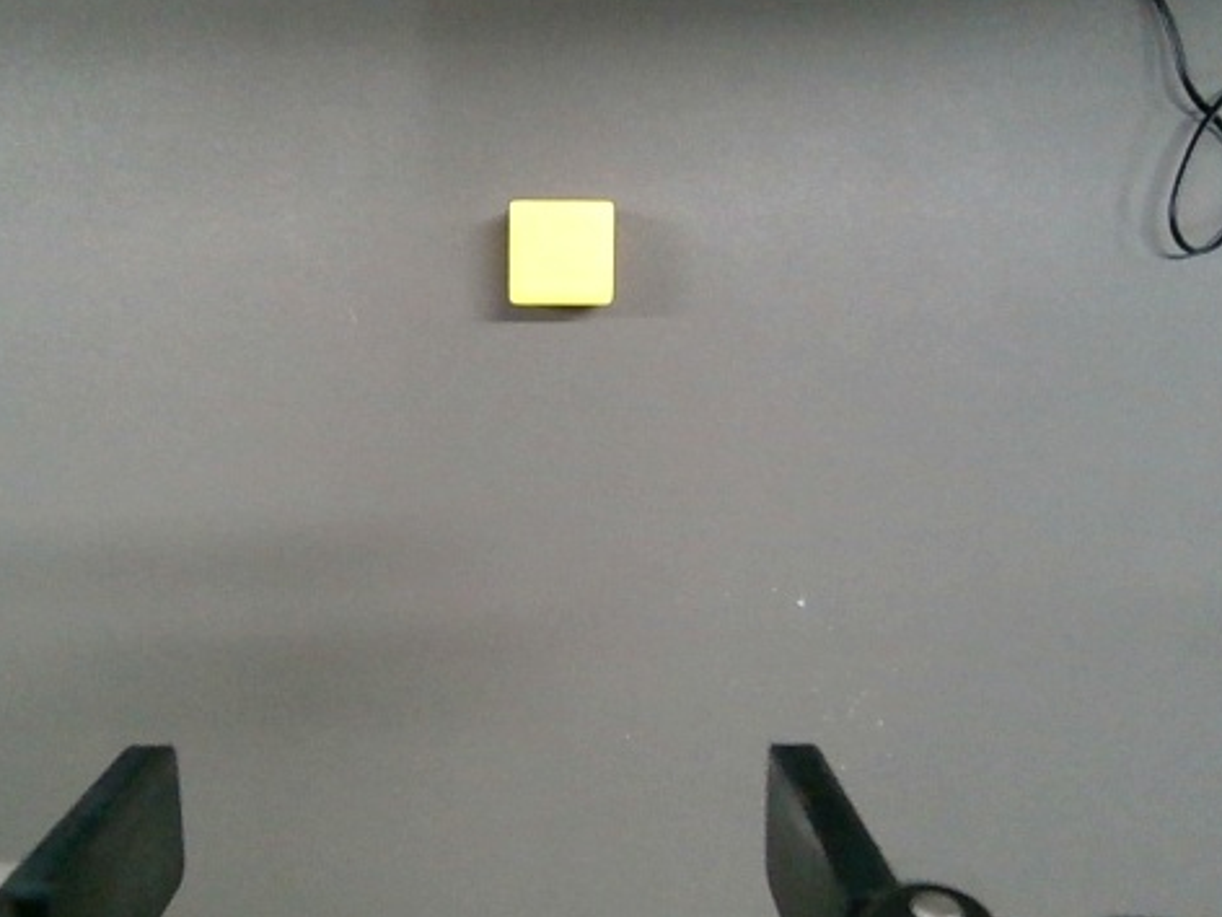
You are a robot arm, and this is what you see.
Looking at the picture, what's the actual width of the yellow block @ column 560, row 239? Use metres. 0.049
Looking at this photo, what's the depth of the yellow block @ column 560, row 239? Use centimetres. 48.1
